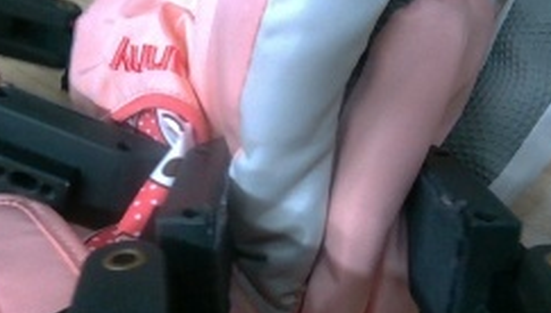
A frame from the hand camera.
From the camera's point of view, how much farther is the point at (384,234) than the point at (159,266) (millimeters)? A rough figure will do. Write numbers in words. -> twenty-one millimetres
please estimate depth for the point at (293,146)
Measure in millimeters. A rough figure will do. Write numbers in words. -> seventy-five millimetres
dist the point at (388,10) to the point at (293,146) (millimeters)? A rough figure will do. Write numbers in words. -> twenty-seven millimetres
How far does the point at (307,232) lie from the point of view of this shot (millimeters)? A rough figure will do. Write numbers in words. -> eighty-one millimetres
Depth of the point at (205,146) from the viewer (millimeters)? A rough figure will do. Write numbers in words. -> ninety-two millimetres
